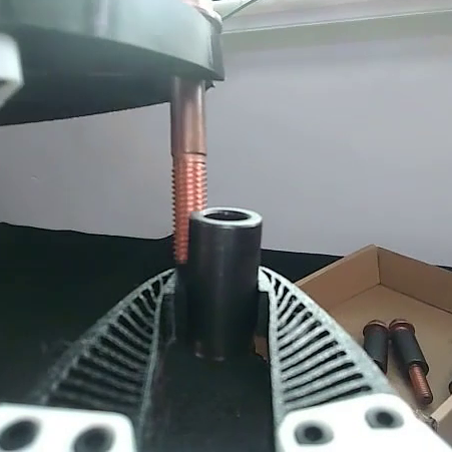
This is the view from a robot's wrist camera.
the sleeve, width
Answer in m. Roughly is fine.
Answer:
0.02
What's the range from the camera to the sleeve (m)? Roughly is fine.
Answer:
0.12
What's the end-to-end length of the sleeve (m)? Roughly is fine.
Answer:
0.04
